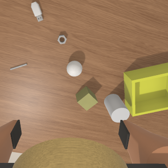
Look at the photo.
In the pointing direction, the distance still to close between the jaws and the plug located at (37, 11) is 9.7 inches.
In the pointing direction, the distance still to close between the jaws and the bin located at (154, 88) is 11.6 inches.
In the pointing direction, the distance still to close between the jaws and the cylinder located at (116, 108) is 8.8 inches.
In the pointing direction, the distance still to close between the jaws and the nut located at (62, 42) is 10.1 inches.
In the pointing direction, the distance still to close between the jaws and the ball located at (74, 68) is 9.2 inches.
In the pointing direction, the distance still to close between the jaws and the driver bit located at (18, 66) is 10.2 inches.
